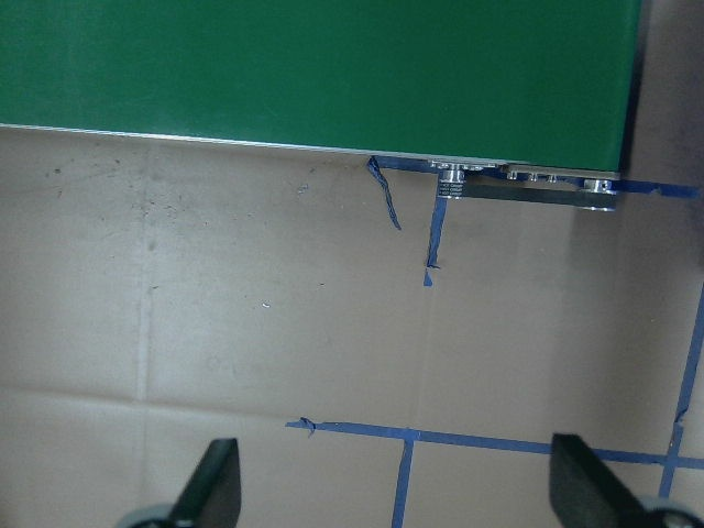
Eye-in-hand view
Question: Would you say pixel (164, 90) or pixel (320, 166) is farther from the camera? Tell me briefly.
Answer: Pixel (320, 166) is the farther one.

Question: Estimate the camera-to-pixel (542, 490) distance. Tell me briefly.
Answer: Approximately 0.469 meters.

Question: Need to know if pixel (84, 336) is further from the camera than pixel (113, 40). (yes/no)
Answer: yes

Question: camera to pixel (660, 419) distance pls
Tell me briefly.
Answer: 0.456 meters from the camera.

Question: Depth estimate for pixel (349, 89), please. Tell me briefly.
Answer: 0.356 meters, roughly.

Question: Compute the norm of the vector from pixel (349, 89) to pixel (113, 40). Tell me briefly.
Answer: ~0.169 meters

